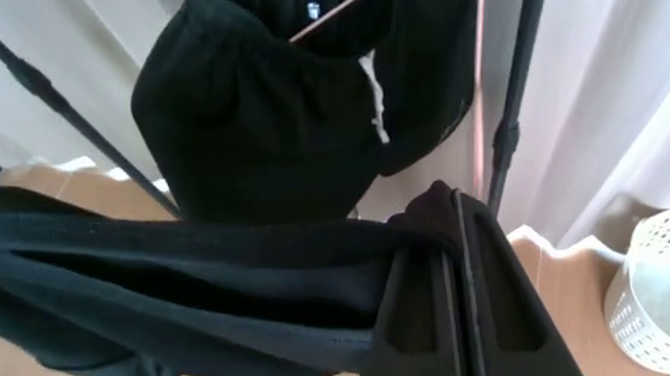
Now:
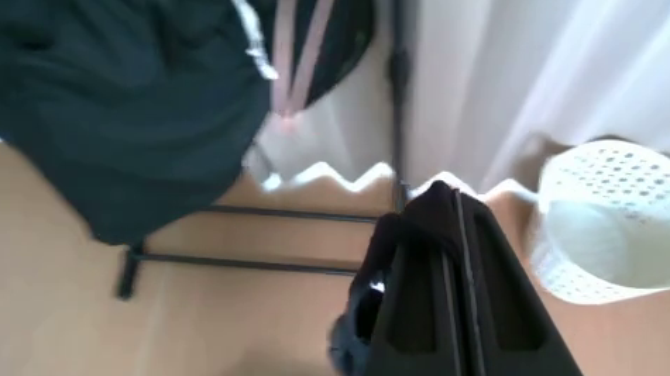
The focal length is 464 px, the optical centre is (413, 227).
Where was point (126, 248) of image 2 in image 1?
hidden
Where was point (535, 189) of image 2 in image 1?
[622, 252]
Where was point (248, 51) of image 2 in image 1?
[373, 120]
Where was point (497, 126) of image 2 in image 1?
[585, 186]
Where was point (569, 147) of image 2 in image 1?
[660, 210]
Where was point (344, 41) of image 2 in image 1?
[451, 109]
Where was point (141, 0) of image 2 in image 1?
[295, 82]
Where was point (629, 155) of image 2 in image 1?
out of view
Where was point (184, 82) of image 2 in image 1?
[313, 146]
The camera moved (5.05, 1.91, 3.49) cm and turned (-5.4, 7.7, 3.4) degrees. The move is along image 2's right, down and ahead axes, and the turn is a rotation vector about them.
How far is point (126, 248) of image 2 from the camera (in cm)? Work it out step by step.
Same point in image 1: hidden, so can't triangulate
Depth ≈ 133.5 cm
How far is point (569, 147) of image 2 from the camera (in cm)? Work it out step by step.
Same point in image 1: (660, 210)
Lens distortion: small
Without the rotation = (660, 210) rotated by (5.4, -7.7, -3.4) degrees = (584, 156)
Disparity in x = 584 - 569 = 15 px
Pixels from centre = 584 - 413 = 171 px
Depth = (focal length * move right - pixels from centre * move ahead) / disparity = (464 * 5.05 - 171 * 3.49) / 15 = (2343.2 - 596.79) / 15 = 1746.41 / 15 = 116.4 cm
